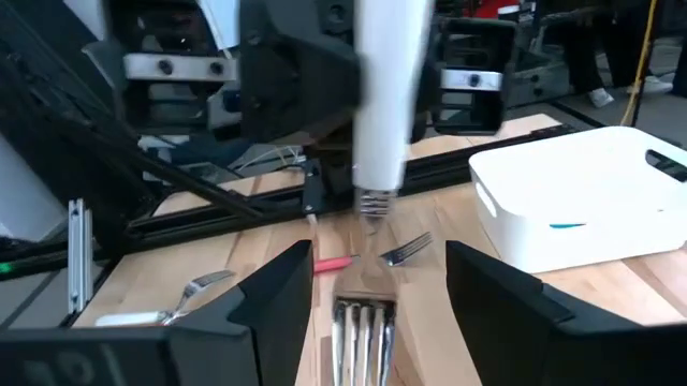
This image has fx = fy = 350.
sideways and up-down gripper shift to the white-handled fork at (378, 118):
3 millimetres to the left; 42 millimetres up
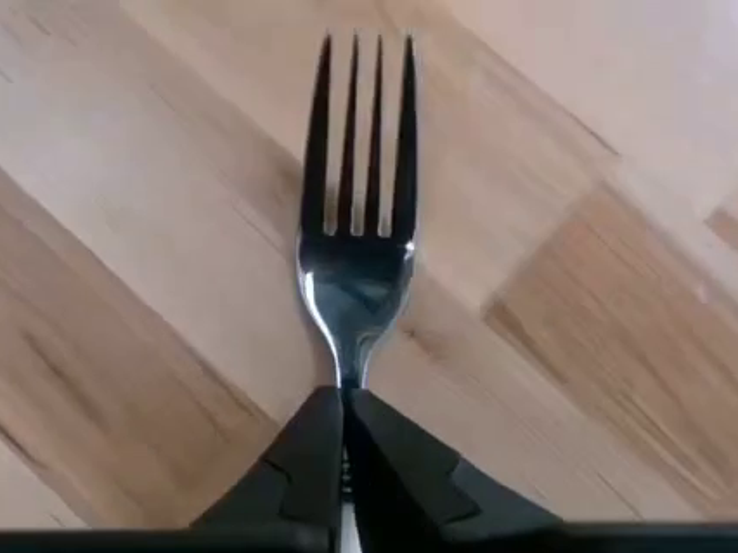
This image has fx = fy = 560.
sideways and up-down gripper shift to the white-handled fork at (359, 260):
2 millimetres to the right; 25 millimetres up
